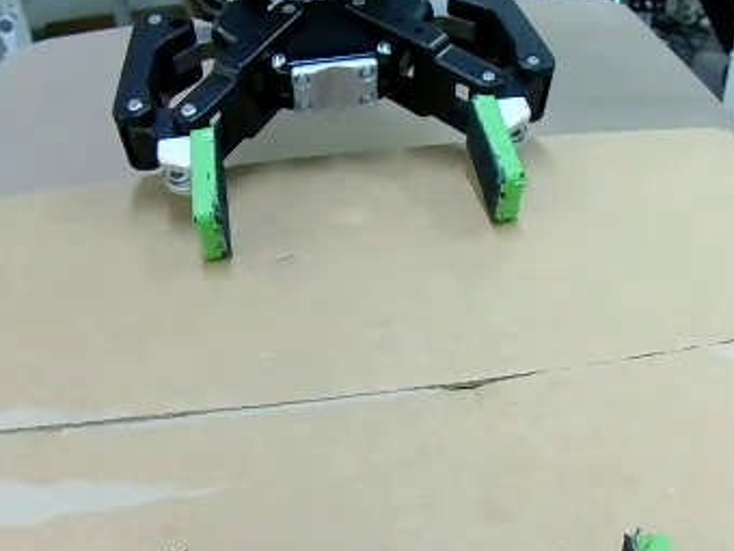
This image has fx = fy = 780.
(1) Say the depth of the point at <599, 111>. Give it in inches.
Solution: ~20.5 in
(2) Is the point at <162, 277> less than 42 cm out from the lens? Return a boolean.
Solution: True
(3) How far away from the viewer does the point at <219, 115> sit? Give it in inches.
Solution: ~10.2 in
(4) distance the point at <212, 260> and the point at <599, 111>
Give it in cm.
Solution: ~36.2 cm
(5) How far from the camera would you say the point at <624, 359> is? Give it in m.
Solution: ~0.206 m
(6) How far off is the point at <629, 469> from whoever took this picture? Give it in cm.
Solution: ~16.4 cm
